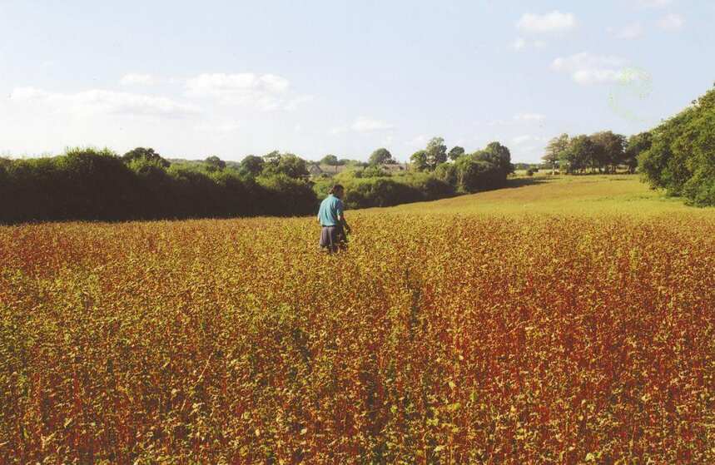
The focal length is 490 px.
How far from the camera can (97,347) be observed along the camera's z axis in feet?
18.3

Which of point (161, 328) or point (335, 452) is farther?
point (161, 328)

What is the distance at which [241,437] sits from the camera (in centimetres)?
364

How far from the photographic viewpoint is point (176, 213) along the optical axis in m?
41.9

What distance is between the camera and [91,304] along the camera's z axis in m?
7.43

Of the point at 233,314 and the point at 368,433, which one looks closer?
the point at 368,433

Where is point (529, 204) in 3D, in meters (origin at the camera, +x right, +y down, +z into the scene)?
(18.44, -3.03, 52.91)

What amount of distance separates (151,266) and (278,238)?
615 centimetres

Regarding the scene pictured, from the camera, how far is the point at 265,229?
18656mm

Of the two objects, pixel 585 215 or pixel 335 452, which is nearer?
pixel 335 452

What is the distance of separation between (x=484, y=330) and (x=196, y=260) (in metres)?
6.38

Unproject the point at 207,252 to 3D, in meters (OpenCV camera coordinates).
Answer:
(-3.92, 0.52, 12.95)

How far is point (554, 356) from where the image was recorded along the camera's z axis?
557cm

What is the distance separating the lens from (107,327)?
5.97 m

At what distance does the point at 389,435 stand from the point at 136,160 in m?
42.2

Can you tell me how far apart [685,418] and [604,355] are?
1176 millimetres

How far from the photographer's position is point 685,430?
4.39 m

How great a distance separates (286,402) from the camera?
4.36 metres

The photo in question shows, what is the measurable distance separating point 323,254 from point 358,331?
458 cm

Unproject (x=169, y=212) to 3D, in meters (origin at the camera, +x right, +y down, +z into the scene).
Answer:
(-15.75, -1.67, 41.38)

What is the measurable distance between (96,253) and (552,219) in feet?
55.9

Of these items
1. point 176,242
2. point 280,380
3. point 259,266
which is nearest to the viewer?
point 280,380

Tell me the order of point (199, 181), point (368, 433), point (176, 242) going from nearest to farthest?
point (368, 433) < point (176, 242) < point (199, 181)
